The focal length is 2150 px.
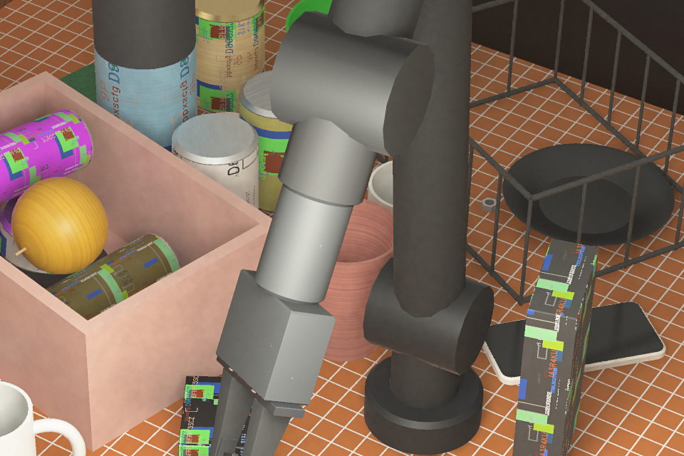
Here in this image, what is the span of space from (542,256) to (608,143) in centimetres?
18.9

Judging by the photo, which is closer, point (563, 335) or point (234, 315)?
point (234, 315)

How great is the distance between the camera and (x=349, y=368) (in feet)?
5.785

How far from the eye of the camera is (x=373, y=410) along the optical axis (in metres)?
1.680

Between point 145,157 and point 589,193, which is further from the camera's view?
point 589,193

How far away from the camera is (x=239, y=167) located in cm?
181.4

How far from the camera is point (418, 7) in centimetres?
132.3

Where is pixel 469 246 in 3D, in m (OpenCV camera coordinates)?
(0.112, 0.017, 1.886)

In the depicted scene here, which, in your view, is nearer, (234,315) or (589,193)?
(234,315)

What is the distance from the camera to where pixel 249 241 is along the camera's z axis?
66.86 inches

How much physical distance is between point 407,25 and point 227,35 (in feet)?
2.274

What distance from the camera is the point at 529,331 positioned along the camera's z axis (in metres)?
1.569

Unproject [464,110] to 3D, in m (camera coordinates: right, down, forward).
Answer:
(0.086, -0.082, 1.497)

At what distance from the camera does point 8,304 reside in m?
1.675

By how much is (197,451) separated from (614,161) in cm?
54.5

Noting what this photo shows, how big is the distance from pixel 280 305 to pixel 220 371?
43.3 centimetres

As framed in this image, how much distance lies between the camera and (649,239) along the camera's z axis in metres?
1.911
